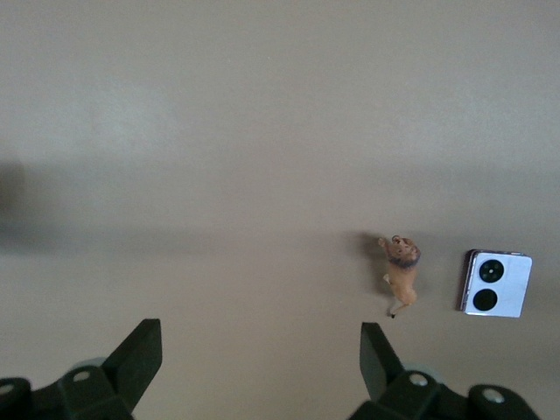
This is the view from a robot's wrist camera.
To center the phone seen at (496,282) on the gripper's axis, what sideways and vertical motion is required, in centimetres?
28.4 cm to the right / 4.9 cm down
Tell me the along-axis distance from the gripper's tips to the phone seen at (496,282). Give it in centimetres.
26.4 cm
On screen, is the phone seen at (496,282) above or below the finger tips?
above
